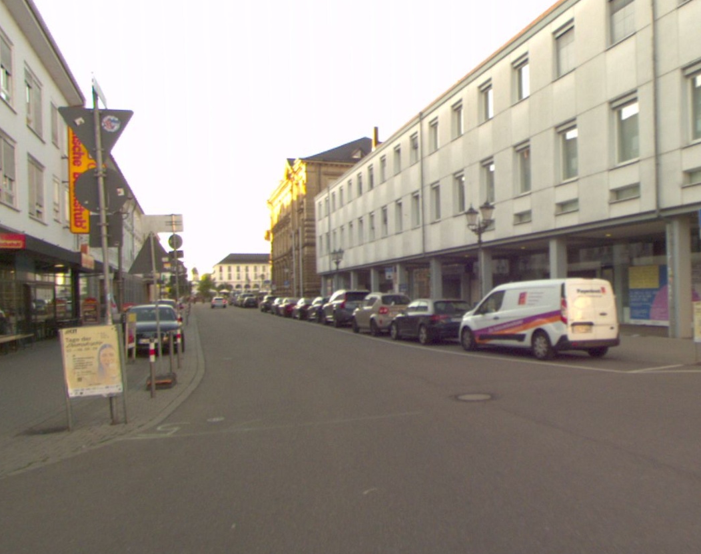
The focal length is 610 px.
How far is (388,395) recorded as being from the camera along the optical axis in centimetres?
974

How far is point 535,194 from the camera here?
885 inches

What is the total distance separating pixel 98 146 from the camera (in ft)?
28.9

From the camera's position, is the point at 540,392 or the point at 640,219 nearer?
the point at 540,392

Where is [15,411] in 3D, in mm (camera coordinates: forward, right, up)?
(10826, -4992, -2131)

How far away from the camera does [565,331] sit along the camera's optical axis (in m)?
12.1

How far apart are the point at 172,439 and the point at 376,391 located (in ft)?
11.2

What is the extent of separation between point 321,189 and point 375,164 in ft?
98.2

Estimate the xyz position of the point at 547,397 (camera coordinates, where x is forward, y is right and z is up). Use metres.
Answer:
(8.52, 2.98, -1.77)

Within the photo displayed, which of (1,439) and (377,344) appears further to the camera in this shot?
(377,344)

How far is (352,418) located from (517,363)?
20.1 feet

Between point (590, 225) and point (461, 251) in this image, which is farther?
point (461, 251)

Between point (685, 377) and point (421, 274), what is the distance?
42853 millimetres

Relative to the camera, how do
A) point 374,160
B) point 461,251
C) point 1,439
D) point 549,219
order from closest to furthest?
point 1,439 < point 549,219 < point 461,251 < point 374,160

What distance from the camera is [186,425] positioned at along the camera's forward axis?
28.4ft

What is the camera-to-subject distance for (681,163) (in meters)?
14.9

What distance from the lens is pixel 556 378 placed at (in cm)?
1046

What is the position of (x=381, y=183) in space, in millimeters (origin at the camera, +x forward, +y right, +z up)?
(43067, 2721, 6524)

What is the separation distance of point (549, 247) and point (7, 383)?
2022 cm

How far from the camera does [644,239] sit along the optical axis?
21570 mm

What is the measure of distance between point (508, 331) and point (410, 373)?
2939 millimetres

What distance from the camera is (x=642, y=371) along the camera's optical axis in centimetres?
1103

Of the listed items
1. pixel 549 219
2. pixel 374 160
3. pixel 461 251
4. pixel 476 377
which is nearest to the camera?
pixel 476 377
